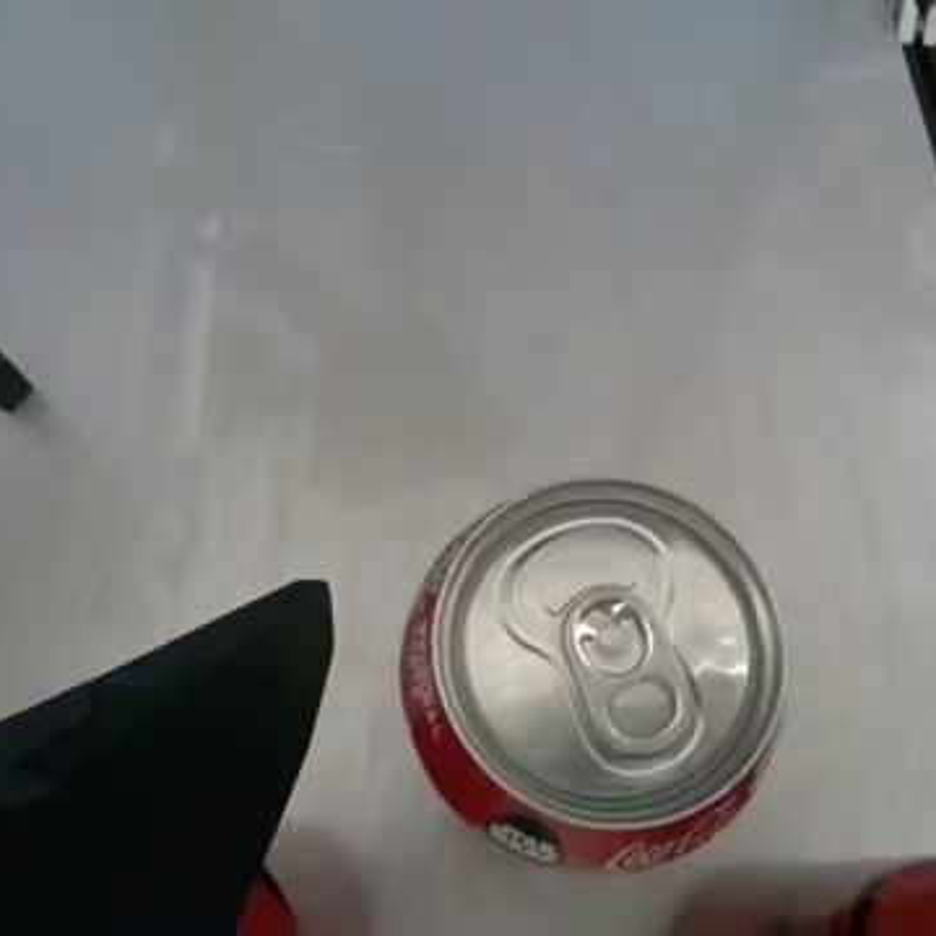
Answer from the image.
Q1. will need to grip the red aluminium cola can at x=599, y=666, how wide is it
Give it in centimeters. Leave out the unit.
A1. 6.0

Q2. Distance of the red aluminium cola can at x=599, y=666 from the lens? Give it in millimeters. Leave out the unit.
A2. 130

